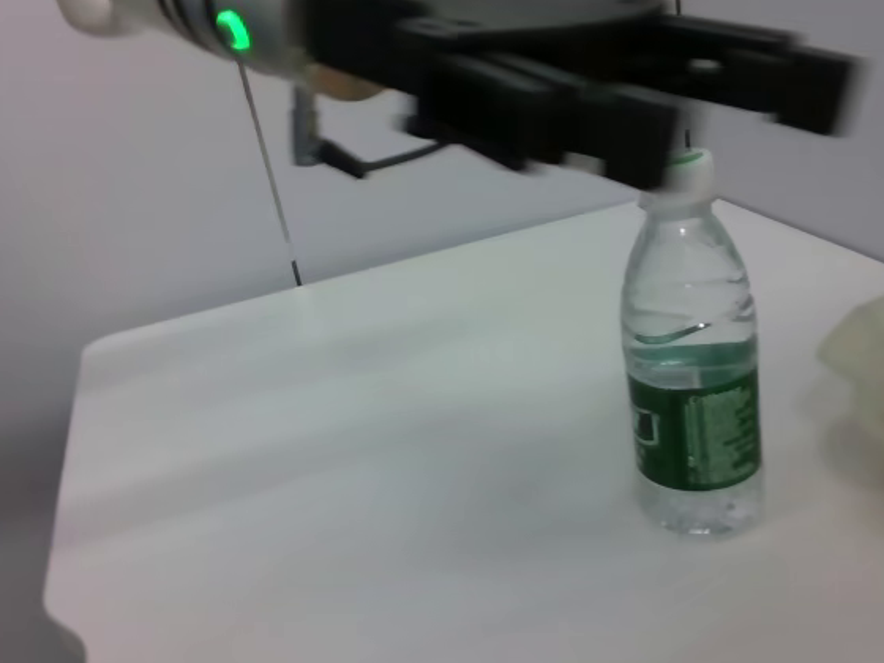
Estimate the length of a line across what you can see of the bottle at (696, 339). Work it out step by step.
True size ≈ 5.8 cm
Edges: (623, 343), (757, 337)
Apparent size = √((757 − 623)² + (343 − 337)²) = 134 px
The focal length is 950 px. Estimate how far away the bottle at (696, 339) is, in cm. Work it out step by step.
Distance from the camera = focal length × true size / apparent size = 950 × 5.8 / 134 = 41.1 cm
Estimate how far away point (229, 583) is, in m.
0.483
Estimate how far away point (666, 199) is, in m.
0.398
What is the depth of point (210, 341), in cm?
79.0
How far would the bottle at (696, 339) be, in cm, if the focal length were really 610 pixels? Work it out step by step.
Distance from the camera = focal length × true size / apparent size = 610 × 5.8 / 134 = 26.4 cm
